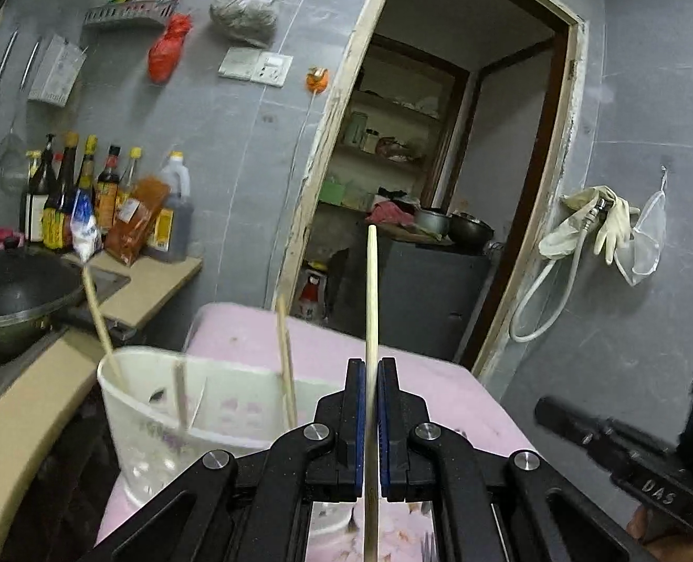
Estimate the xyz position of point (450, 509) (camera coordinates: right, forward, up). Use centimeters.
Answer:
(2.1, 5.2, -4.8)

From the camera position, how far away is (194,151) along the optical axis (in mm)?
689

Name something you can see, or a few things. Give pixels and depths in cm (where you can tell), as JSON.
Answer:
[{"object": "white utensil holder", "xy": [166, 405], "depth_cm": 19.6}, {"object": "chopstick", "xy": [371, 299]}, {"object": "wok", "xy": [7, 294]}]

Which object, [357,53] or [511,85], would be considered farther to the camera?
[511,85]

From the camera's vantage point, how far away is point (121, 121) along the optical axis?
0.621 meters

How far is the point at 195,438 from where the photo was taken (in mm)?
138

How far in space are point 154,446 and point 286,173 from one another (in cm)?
70.7

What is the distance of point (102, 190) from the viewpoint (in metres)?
0.610

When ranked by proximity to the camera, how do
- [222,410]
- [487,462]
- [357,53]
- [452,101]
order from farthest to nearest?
[452,101]
[357,53]
[222,410]
[487,462]

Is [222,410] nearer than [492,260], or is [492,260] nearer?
[222,410]

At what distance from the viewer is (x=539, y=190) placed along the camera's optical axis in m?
0.897

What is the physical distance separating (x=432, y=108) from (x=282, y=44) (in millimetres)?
1609

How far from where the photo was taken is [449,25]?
4.957 feet

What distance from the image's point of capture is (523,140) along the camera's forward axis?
1233 millimetres

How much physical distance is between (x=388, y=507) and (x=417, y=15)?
239.6 cm

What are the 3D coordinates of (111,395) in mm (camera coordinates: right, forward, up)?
(-131, 135, -62)

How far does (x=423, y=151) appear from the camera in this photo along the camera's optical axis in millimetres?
2062

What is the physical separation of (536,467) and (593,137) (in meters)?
1.221
